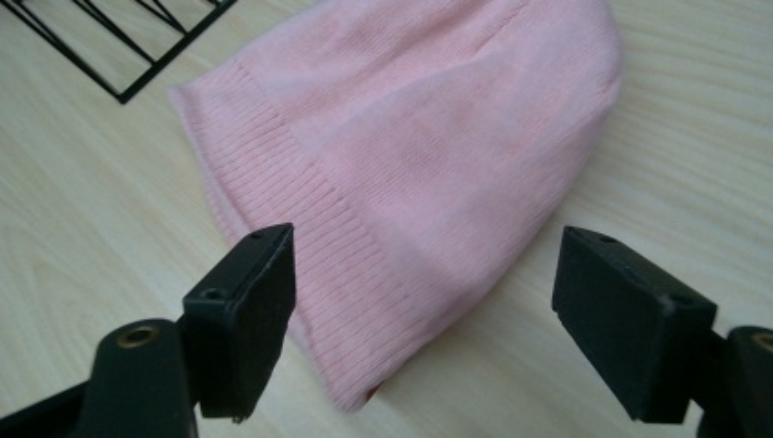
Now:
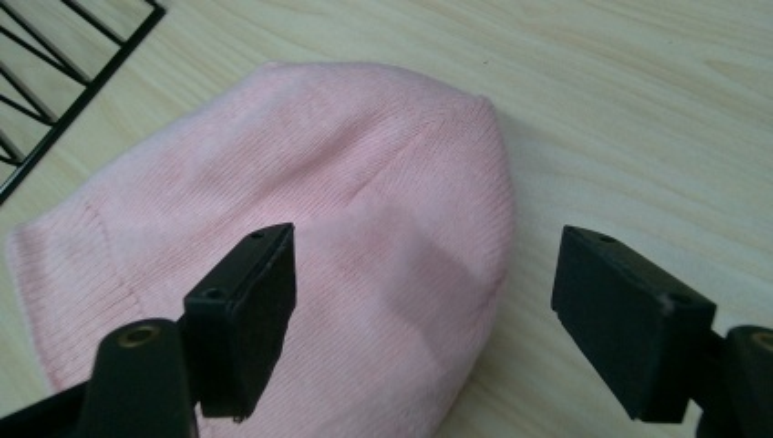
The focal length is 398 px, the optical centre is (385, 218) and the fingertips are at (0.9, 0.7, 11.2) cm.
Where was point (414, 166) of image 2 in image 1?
[534, 19]
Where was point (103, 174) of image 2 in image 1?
[258, 40]
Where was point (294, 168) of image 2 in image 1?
[433, 24]
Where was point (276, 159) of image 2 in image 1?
[421, 13]
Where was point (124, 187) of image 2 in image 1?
[278, 47]
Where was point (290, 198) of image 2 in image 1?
[422, 55]
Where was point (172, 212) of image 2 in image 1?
[318, 66]
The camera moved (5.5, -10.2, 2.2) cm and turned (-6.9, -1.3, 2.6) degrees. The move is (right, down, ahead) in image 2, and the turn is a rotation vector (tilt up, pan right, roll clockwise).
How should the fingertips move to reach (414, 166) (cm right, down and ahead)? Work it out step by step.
Match in image 1: (534, 19)
Lens distortion: small
Without the rotation = (534, 19) rotated by (6.9, 1.3, -2.6) degrees = (545, -55)
Shift in y = -55 − 166 = -221 px
Pixels from centre = -55 − 218 = -273 px
Depth = (focal length × move down − pixels from centre × move ahead) ÷ shift = (398 × (-10.2) − (-273) × 2.2) ÷ (-221) = (-4059.6 − (-600.6)) ÷ (-221) = -3459 ÷ (-221) = 15.7 cm
Right of the camera = (x − centre x) × depth ÷ focal length = (414 − 385) × 15.7 ÷ 398 = 1.1 cm
Down from the camera = (y − centre y) × depth ÷ focal length = (166 − 218) × 15.7 ÷ 398 = -2.1 cm
From the fingertips = (right, down, depth) − fingertips = (1.1, -2.1, 15.7) − (0.9, 0.7, 11.2) = (0.2, -2.8, 4.5) cm
Between the fingers? no
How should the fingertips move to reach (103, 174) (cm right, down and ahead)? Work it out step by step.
Match in image 1: (258, 40)
Lens distortion: small
Without the rotation = (258, 40) rotated by (6.9, 1.3, -2.6) degrees = (251, -13)
Shift in y = -13 − 174 = -187 px
Pixels from centre = -13 − 218 = -231 px
Depth = (focal length × move down − pixels from centre × move ahead) ÷ shift = (398 × (-10.2) − (-231) × 2.2) ÷ (-187) = (-4059.6 − (-508.2)) ÷ (-187) = -3551.4 ÷ (-187) = 19.0 cm
Right of the camera ≈ -13.7 cm
Down from the camera ≈ -2.1 cm
From the fingertips = (right, down, depth) − fingertips = (-13.7, -2.1, 19.0) − (0.9, 0.7, 11.2) = (-14.6, -2.8, 7.8) cm
Between the fingers? no
